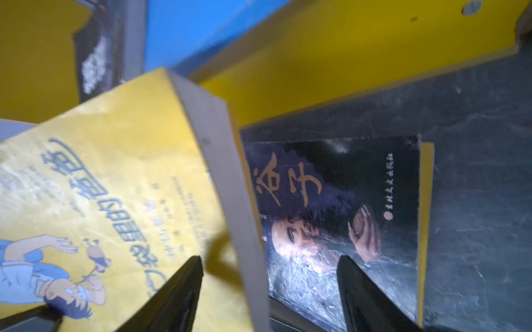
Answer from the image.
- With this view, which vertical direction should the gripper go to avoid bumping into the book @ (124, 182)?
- Down
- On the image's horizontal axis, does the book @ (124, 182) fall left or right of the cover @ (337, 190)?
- Left
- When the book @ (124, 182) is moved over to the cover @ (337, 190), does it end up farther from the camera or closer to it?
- Farther
